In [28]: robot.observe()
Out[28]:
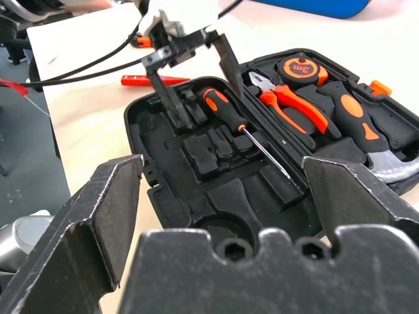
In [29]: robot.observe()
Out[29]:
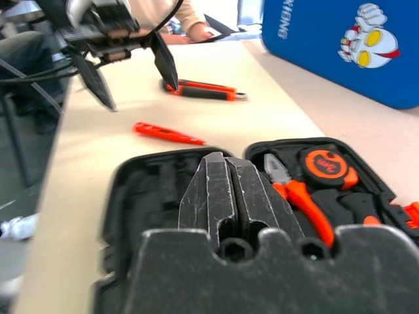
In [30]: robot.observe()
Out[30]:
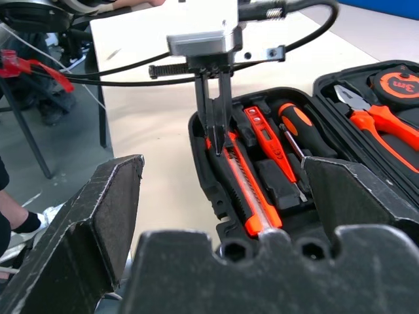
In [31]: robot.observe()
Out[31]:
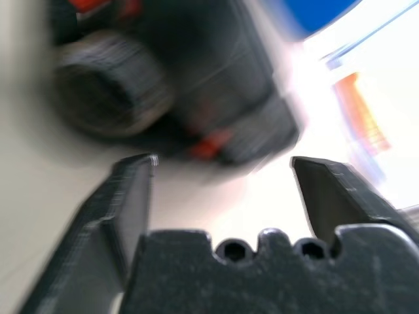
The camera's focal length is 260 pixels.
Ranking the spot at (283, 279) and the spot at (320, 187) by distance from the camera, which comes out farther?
the spot at (320, 187)
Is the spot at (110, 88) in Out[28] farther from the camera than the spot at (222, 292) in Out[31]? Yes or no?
yes
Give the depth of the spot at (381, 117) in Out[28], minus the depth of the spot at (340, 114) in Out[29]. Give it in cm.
-13.1 centimeters
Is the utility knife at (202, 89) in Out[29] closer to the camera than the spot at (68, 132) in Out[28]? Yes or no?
no
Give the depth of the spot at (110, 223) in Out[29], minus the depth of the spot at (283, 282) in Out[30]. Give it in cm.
19.5 centimeters
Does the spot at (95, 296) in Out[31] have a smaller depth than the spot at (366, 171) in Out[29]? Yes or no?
yes
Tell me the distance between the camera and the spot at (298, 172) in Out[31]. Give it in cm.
9.9 centimeters
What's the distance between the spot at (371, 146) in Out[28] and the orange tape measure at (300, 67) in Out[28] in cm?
14.4 centimeters
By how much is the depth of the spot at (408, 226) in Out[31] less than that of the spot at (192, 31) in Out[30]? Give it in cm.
8.9 centimeters
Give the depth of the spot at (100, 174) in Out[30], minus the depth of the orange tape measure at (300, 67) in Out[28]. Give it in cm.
-27.2 centimeters
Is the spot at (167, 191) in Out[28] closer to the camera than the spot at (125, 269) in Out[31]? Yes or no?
no
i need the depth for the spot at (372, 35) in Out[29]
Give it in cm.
40.6 centimeters
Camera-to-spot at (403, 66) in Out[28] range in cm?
38.6 centimeters
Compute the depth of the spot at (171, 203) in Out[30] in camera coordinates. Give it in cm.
24.6 centimeters
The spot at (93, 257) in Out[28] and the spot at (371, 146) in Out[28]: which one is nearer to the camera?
the spot at (93, 257) in Out[28]
